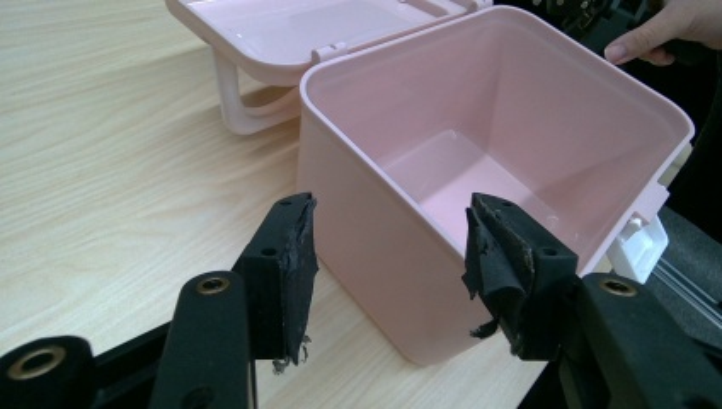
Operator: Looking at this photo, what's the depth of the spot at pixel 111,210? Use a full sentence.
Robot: The spot at pixel 111,210 appears at a camera distance of 25.9 centimeters.
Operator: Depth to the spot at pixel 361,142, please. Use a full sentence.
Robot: The distance from the camera to the spot at pixel 361,142 is 28.5 centimeters.
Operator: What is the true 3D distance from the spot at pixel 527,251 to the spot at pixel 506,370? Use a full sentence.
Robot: The actual distance between the spot at pixel 527,251 and the spot at pixel 506,370 is close to 21.3 centimeters.
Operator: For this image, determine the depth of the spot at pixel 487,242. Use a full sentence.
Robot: The distance from the camera to the spot at pixel 487,242 is 9.2 centimeters.
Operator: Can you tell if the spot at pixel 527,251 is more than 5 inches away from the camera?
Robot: nope
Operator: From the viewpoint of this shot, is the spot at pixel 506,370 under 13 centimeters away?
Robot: nope
